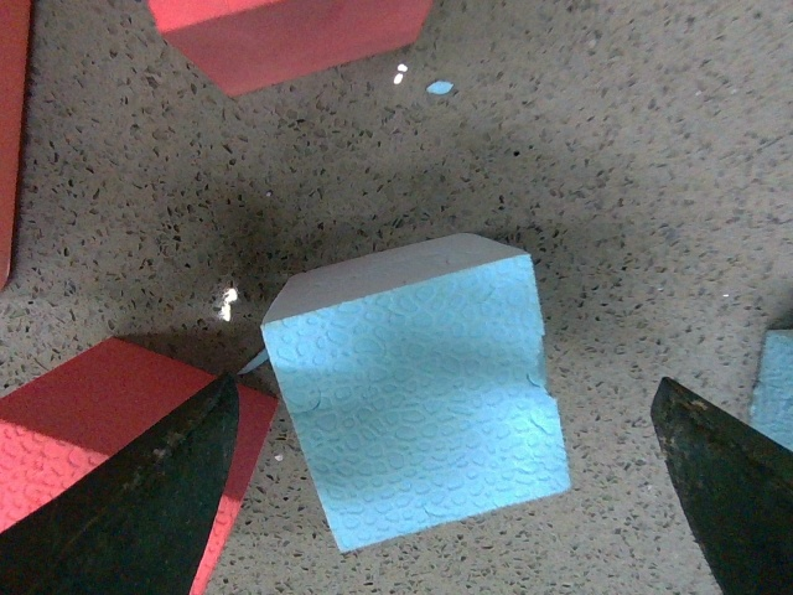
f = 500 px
Query: In which direction and by how much should the end effector translate sideways to align with the red foam cube located at (x=78, y=414)? Report lengths in centimetres.
Result: left 8.2
Query: In your own frame, how far and which ways do you need to move to touch the block located at (x=405, y=350)? Report lengths in centimetres.
Result: left 0.8, then up 0.8, then forward 0.5
Query: So how far away from us is the red foam cube located at (x=78, y=414) in this picture? Report lengths in centimetres. Leave out the unit.
Result: 11.0
